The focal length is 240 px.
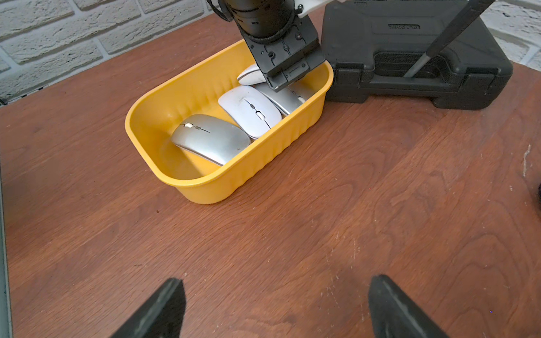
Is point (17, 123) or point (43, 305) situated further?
point (17, 123)

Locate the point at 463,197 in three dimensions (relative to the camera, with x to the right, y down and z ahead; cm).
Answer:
(21.5, 2.9, 26.4)

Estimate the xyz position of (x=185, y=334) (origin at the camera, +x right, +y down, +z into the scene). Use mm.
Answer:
(-73, 133, 223)

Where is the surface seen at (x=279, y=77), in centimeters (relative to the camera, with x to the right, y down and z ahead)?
(1.0, -9.6, 26.4)

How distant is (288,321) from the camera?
0.723 ft

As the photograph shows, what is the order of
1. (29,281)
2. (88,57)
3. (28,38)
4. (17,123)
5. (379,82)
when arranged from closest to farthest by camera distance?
(29,281) → (379,82) → (17,123) → (28,38) → (88,57)

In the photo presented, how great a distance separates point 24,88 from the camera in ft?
1.672

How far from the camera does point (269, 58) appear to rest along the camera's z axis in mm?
247

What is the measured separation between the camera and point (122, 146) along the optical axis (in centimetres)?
34.4

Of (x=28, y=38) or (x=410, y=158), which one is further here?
(x=28, y=38)

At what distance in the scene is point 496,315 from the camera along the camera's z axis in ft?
0.683

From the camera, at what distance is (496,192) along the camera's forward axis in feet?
0.863

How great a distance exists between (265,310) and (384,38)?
1.170ft

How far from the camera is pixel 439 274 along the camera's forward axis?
0.746 ft

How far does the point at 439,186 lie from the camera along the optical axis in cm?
27.3

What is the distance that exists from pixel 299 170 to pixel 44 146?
369 mm

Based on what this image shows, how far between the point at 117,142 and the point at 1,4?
0.358m

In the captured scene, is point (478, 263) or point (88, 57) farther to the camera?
point (88, 57)

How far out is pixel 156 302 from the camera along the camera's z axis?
0.083 meters

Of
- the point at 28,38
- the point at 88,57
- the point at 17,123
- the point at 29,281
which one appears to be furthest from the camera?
the point at 88,57

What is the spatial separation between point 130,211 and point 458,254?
35.3cm

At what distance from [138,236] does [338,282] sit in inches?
8.40

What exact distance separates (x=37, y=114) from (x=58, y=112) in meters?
0.036
